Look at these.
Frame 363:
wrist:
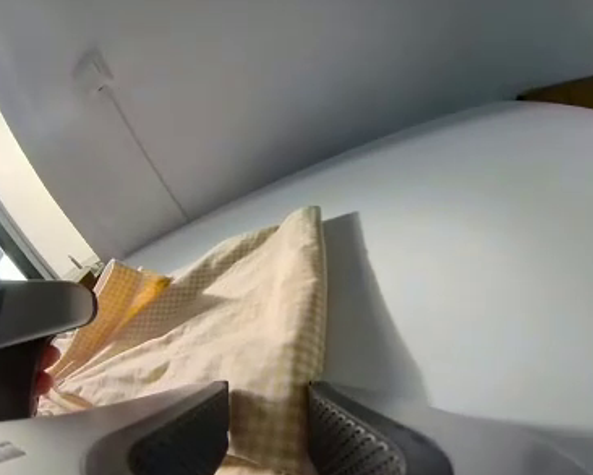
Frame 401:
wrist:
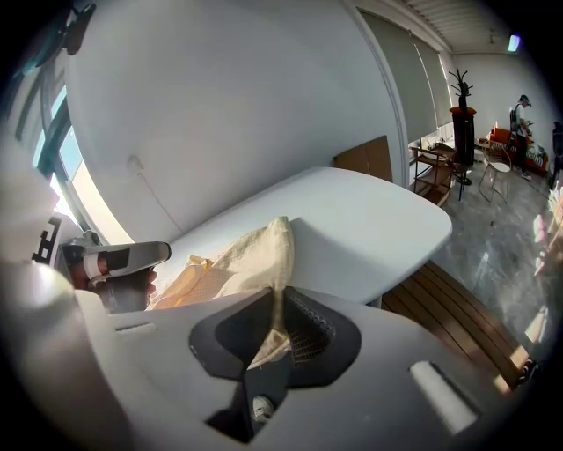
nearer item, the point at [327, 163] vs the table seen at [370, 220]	The table seen at [370, 220]
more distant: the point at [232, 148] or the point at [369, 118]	The point at [369, 118]
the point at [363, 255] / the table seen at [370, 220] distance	7.1 centimetres
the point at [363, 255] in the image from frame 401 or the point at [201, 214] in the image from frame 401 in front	The point at [363, 255] in the image from frame 401
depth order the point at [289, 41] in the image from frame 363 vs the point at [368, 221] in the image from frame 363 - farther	The point at [289, 41] in the image from frame 363
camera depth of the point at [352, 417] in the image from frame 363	6.7 centimetres
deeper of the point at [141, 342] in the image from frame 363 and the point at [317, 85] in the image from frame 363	The point at [317, 85] in the image from frame 363
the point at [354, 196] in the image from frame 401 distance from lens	26.5 centimetres
